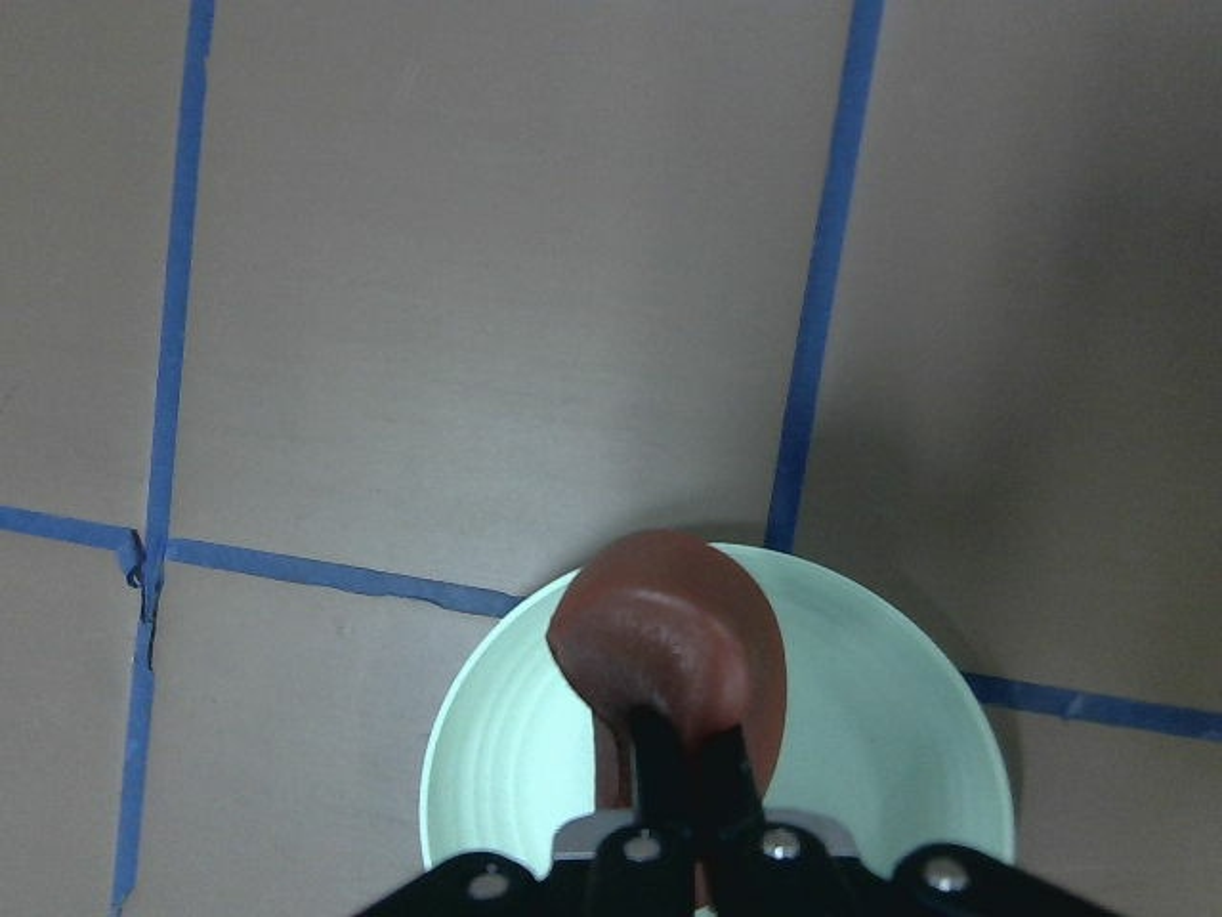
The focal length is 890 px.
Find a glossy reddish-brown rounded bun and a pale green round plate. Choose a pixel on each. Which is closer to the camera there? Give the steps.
Glossy reddish-brown rounded bun: at (663, 625), depth ~ 16.0 cm
Pale green round plate: at (888, 753), depth ~ 30.8 cm
Compare the depths: 16.0 < 30.8
Closer to the camera: glossy reddish-brown rounded bun
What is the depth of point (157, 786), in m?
0.359
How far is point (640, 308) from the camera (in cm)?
31.5
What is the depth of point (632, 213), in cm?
31.3
